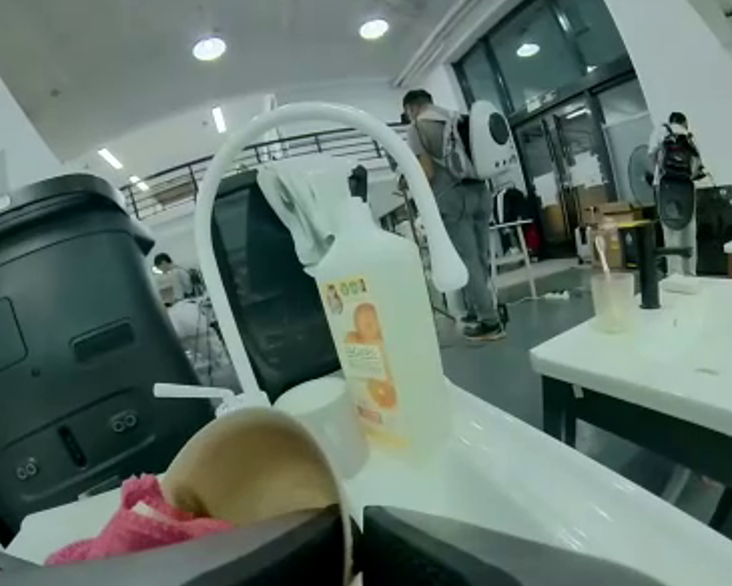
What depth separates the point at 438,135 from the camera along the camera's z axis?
1.698 m

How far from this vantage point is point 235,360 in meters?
0.274

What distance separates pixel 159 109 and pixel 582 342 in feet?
20.977

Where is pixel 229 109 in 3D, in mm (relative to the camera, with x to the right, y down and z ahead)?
(-2391, -3416, 5015)

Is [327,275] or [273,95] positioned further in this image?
[273,95]

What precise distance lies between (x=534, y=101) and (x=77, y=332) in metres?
6.032

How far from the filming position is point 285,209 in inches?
29.31

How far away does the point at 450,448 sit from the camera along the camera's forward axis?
284 millimetres

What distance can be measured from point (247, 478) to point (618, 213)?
4.726m

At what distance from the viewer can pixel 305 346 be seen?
2.856ft

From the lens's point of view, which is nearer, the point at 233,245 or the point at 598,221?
the point at 233,245

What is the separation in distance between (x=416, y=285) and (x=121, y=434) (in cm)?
62.1

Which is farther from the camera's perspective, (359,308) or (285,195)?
(285,195)

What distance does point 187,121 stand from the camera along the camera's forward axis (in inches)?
185.12

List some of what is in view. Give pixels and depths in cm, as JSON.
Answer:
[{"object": "tilted tan bowl", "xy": [253, 464], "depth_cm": 11.7}]

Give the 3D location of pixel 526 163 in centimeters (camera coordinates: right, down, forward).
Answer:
(262.7, -222.4, 472.1)

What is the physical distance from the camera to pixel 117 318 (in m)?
0.496

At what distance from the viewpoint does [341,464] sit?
0.274m
